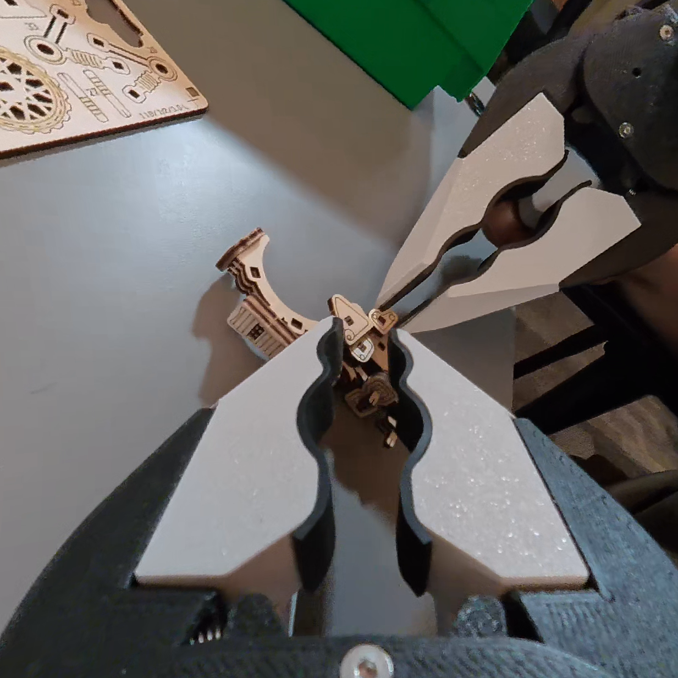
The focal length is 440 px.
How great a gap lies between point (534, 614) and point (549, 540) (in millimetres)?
13

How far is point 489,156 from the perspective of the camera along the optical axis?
0.546ft

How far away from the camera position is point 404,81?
302 mm

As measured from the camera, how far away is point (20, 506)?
0.360ft

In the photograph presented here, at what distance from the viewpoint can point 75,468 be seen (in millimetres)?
119

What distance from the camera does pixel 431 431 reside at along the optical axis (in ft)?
0.290

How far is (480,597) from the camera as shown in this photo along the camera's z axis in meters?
0.056

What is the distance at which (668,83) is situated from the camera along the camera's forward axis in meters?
0.164

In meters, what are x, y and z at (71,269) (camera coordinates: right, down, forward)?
(-0.078, -0.019, 0.142)

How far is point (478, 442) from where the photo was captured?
8.4cm

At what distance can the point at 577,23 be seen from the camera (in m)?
2.747

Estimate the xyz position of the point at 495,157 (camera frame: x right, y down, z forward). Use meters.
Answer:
(0.060, -0.066, 0.166)

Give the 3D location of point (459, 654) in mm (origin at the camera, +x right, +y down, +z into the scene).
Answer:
(14, 37, 48)

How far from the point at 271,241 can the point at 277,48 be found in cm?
13.1

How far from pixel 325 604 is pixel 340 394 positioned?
74 mm
